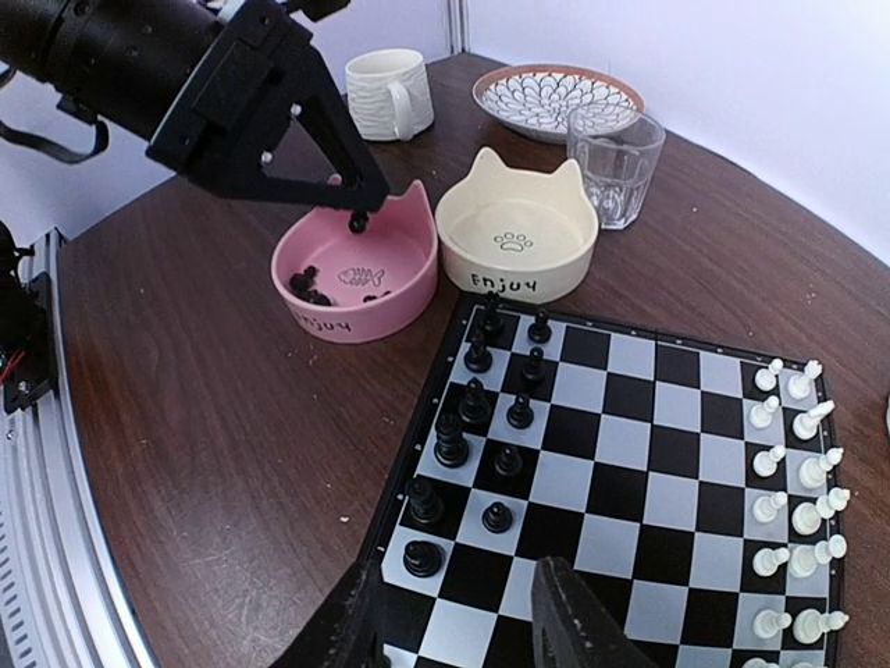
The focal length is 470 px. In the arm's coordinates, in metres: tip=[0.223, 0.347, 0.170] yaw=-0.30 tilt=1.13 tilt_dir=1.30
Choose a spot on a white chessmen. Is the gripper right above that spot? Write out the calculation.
White chessmen: at (801, 382)
Where the gripper would land: (478, 631)
Gap right in the image: about 0.227 m
Gap up in the image: about 0.123 m
Image right, in the arm's axes = (cos(yaw), sin(yaw)) = (cos(-0.30), sin(-0.30)) = (0.955, -0.296)
Image up, in the arm's axes = (-sin(yaw), cos(yaw)) = (0.296, 0.955)
Move = gap right * image right + gap up * image up = 0.227 * (0.955, -0.296) + 0.123 * (0.296, 0.955) = (0.253, 0.050) m
Target = tip + move = (0.223, 0.347) + (0.253, 0.050) = (0.476, 0.397) m
Length of the move = sqrt(0.253^2 + 0.050^2) = 0.258 m
Lined up (within 0.02 m)? 0.258 >= 0.02, so no
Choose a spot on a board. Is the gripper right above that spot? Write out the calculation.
Board: at (637, 486)
Where the gripper would land: (478, 631)
Gap right in the image: about 0.091 m
Gap up in the image: about 0.072 m
Image right, in the arm's axes = (cos(yaw), sin(yaw)) = (cos(-0.30), sin(-0.30)) = (0.955, -0.296)
Image up, in the arm's axes = (-sin(yaw), cos(yaw)) = (0.296, 0.955)
Move = gap right * image right + gap up * image up = 0.091 * (0.955, -0.296) + 0.072 * (0.296, 0.955) = (0.108, 0.042) m
Target = tip + move = (0.223, 0.347) + (0.108, 0.042) = (0.331, 0.389) m
Length of the move = sqrt(0.108^2 + 0.042^2) = 0.116 m
Lined up (within 0.02 m)? 0.116 >= 0.02, so no
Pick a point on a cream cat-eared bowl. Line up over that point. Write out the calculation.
Cream cat-eared bowl: at (518, 228)
Where the gripper would land: (478, 631)
Gap right in the image: about 0.044 m
Gap up in the image: about 0.298 m
Image right, in the arm's axes = (cos(yaw), sin(yaw)) = (cos(-0.30), sin(-0.30)) = (0.955, -0.296)
Image up, in the arm's axes = (-sin(yaw), cos(yaw)) = (0.296, 0.955)
Move = gap right * image right + gap up * image up = 0.044 * (0.955, -0.296) + 0.298 * (0.296, 0.955) = (0.130, 0.272) m
Target = tip + move = (0.223, 0.347) + (0.130, 0.272) = (0.353, 0.619) m
Length of the move = sqrt(0.130^2 + 0.272^2) = 0.301 m
Lined up already (within 0.02 m)? 0.301 >= 0.02, so no
